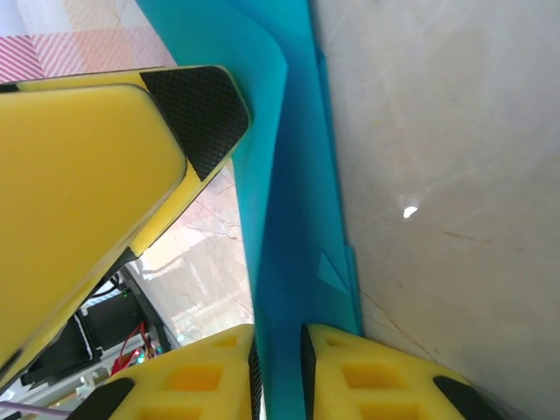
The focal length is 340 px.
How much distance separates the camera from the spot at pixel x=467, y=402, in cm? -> 5.6 cm
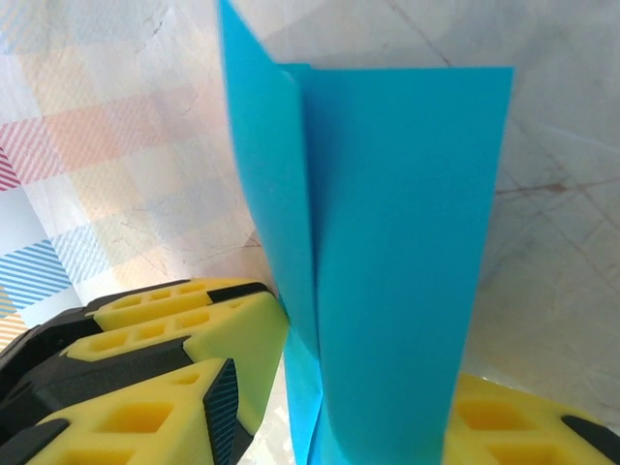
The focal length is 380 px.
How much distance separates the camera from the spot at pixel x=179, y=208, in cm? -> 17.4 cm
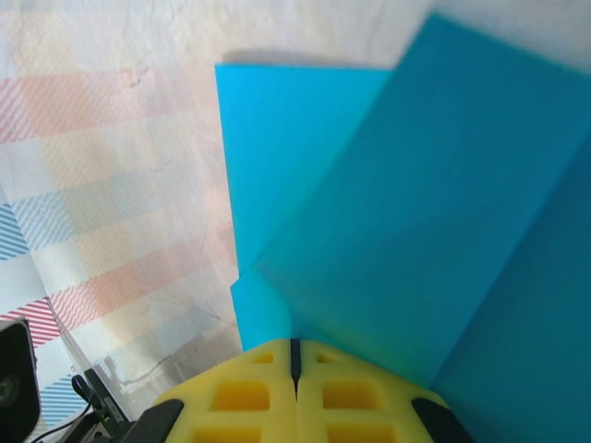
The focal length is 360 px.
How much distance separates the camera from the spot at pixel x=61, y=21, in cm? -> 13.6 cm
